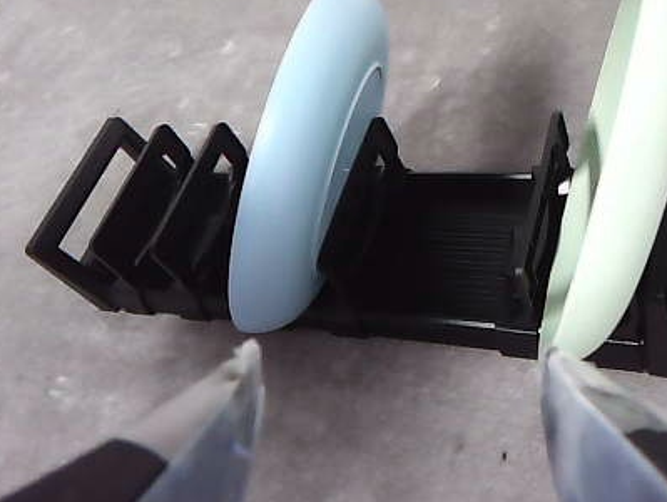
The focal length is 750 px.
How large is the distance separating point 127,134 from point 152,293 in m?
0.119

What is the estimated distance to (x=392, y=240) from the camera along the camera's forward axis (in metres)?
0.469

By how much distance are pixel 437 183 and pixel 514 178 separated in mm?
52

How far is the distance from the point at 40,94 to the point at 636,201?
2.232ft

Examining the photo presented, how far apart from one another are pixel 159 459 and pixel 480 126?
448 mm

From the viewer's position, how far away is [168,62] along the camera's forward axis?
2.366 ft

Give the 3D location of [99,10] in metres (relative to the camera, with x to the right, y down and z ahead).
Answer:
(-0.252, -0.261, 0.839)

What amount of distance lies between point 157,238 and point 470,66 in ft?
0.842

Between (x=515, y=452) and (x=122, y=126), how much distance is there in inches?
13.88

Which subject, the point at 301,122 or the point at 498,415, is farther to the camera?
the point at 498,415

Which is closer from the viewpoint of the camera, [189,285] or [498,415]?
[498,415]

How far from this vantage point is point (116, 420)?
502 millimetres

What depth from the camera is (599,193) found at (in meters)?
0.251

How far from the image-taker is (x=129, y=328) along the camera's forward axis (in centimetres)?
54.4

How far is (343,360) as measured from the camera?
17.76 inches

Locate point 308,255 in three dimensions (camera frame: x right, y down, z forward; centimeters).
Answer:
(-1.2, 0.2, 37.0)

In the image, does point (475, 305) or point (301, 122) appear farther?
point (475, 305)

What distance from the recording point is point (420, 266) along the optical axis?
1.500 feet

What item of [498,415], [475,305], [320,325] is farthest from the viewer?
[320,325]

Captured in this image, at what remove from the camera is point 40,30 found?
871 mm

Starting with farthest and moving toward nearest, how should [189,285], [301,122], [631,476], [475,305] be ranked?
[189,285] > [475,305] > [301,122] > [631,476]

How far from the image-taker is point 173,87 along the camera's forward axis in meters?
0.692

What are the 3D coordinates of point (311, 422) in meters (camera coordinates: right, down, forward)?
(-0.012, 0.098, 0.437)
